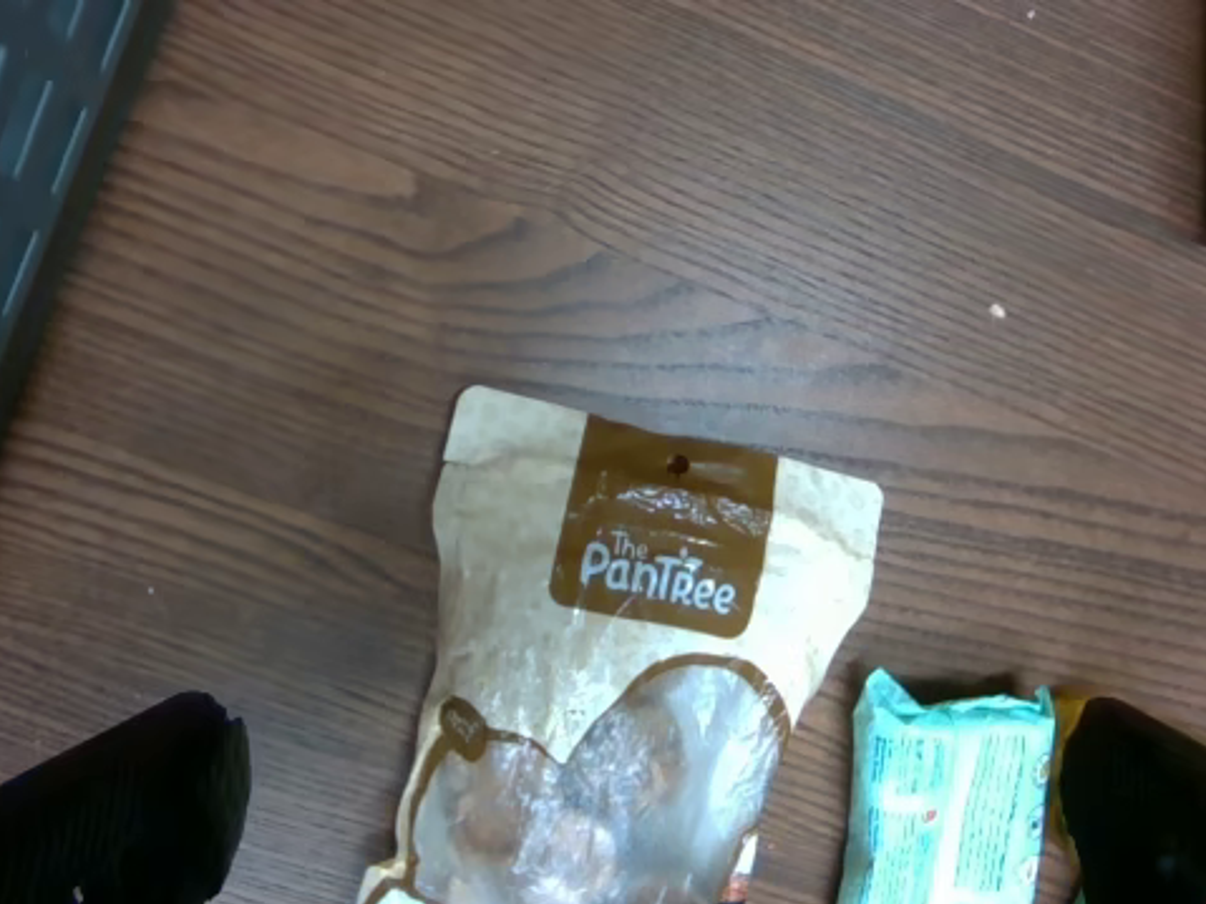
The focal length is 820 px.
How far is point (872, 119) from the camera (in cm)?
29.9
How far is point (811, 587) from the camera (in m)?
0.286
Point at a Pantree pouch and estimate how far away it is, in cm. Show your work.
Pixel: (658, 557)
Opposite edges: (440, 649), (796, 717)
Span in the image = √((796 − 440)² + (717 − 649)²) = 362 px
Physical span ≈ 12.7 cm
Depth = focal length × physical span ÷ span in the image = 820 × 12.7 ÷ 362 = 28.8 cm
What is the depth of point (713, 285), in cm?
29.6
